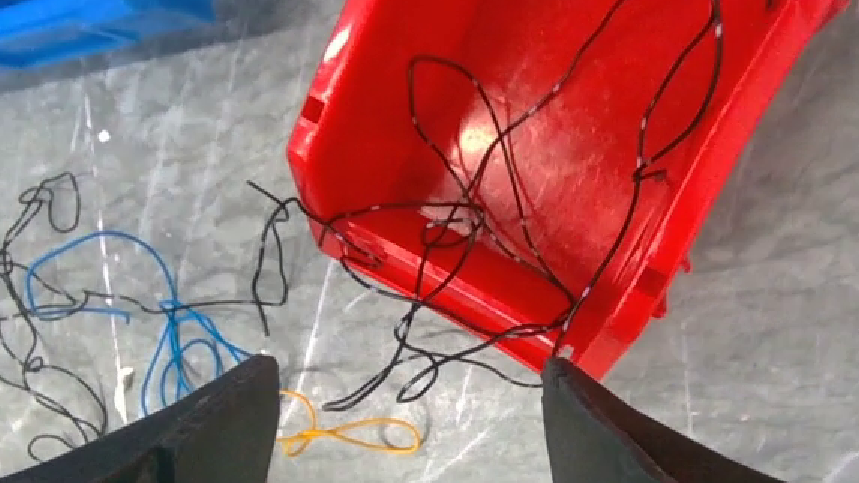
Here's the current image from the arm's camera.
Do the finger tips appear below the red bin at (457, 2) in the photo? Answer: yes
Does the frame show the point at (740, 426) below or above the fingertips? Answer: below
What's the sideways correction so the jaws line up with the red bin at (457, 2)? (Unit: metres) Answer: right: 0.015 m
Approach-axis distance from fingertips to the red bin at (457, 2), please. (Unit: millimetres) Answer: 148 mm
